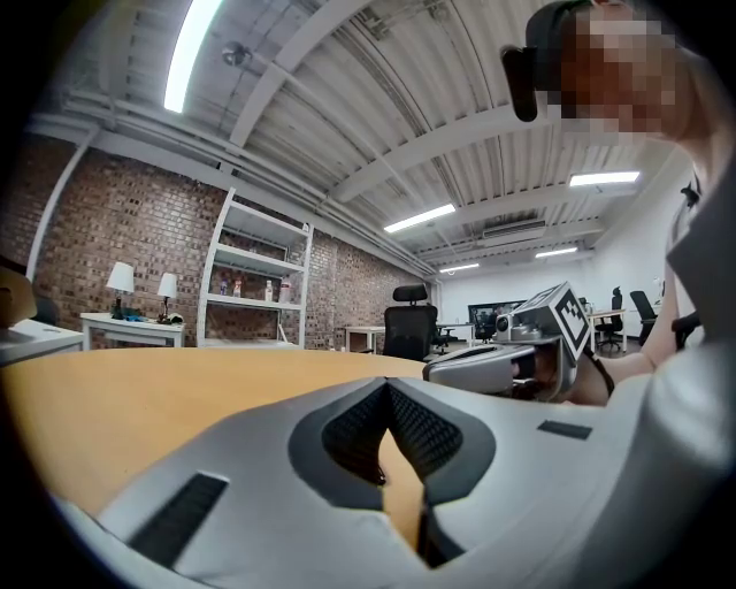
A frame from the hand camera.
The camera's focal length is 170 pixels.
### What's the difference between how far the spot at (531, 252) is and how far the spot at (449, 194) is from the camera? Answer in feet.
5.4 feet

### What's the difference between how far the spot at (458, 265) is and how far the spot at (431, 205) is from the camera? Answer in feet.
7.4 feet

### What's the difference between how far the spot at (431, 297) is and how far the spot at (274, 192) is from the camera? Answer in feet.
11.1 feet

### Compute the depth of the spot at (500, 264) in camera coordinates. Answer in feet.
15.8 feet

